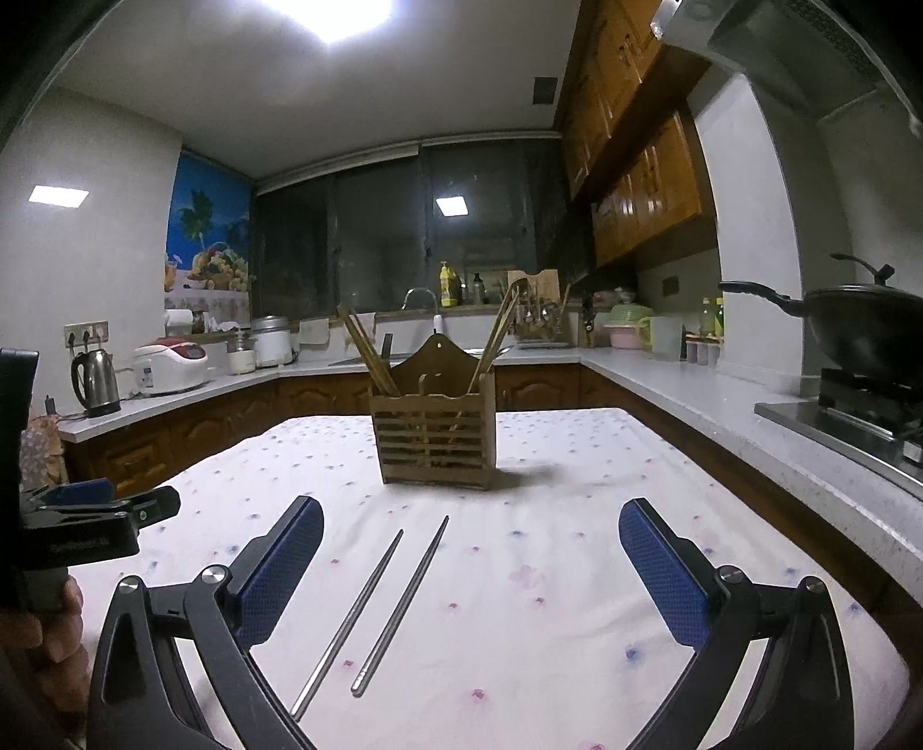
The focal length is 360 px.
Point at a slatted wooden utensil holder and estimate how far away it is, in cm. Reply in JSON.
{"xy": [434, 433], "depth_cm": 41.7}
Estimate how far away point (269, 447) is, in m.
0.585
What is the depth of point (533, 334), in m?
1.793
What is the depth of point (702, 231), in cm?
90.4
